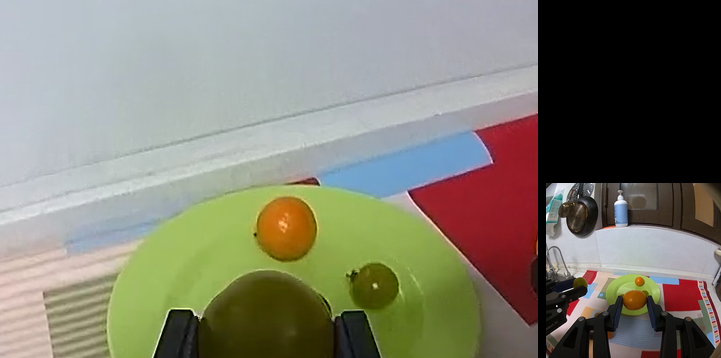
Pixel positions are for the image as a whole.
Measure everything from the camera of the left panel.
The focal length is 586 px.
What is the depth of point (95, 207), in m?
0.39
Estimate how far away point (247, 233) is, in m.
0.40
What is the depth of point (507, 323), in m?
0.34
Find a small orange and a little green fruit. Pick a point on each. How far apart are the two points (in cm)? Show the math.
Small orange: pixel (285, 225), depth ≈ 36.8 cm
Little green fruit: pixel (373, 286), depth ≈ 33.6 cm
Offset in the image plane ≈ 6.1 cm
Depth offset = 36.8 - 33.6 = 3.2 cm
Straight-line distance = sqrt(offset in the image plane^2 + depth offset^2) = sqrt(6.1^2 + 3.2^2) = 6.9 cm
